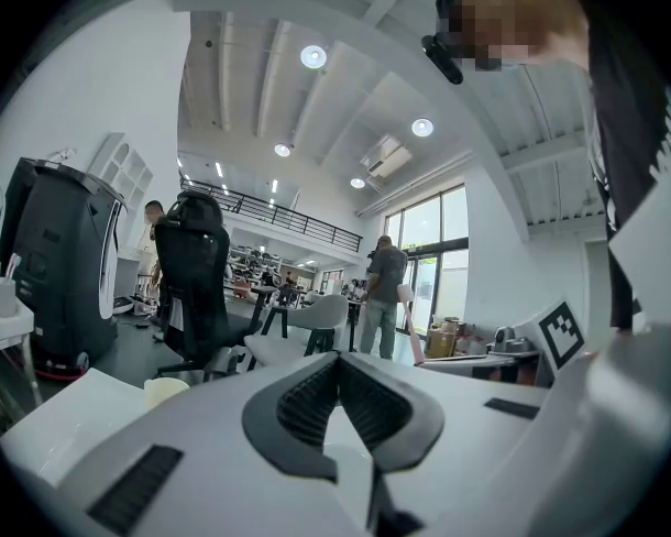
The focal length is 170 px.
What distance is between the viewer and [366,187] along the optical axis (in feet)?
20.81

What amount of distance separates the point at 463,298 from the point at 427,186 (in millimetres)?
3413

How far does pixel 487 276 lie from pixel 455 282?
3.180 feet

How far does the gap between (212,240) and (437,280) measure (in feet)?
15.20

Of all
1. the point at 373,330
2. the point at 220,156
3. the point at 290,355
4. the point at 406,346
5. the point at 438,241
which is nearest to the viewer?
the point at 290,355

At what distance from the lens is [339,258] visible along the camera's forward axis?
608.4cm

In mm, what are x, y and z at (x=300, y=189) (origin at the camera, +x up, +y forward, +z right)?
(2950, 5833, -1300)

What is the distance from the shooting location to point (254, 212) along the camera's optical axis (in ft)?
17.62

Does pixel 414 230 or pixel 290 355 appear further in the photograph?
pixel 414 230

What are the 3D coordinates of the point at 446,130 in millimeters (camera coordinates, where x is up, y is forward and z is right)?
(3655, 3125, 2880)

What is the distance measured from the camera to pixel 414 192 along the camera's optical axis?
4.87m

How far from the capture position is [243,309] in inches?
137.48

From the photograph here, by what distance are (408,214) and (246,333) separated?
19.785 ft

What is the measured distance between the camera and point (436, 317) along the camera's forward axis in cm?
341.2

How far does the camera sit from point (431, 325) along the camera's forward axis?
3334 mm

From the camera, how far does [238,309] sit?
3.39m

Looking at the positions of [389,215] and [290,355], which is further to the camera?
[389,215]
